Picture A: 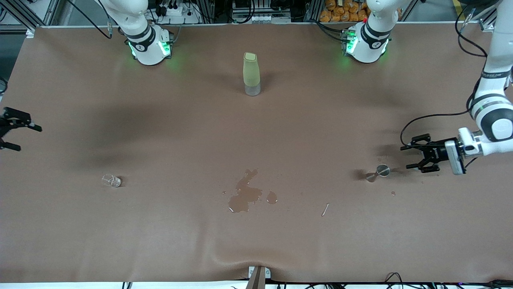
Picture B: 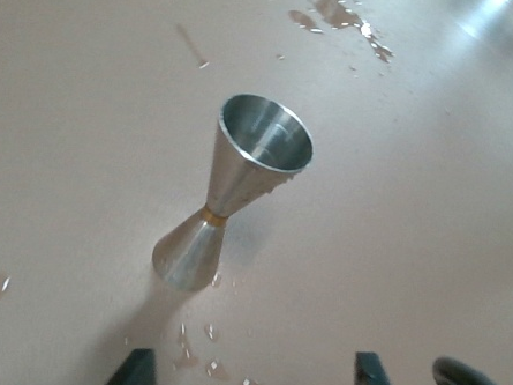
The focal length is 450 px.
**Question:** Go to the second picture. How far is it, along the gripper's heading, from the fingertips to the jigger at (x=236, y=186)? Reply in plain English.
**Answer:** Around 0.047 m to go.

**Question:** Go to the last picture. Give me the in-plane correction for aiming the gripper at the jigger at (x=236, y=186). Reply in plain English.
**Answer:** Just 0.011 m to the left and 0.070 m up.

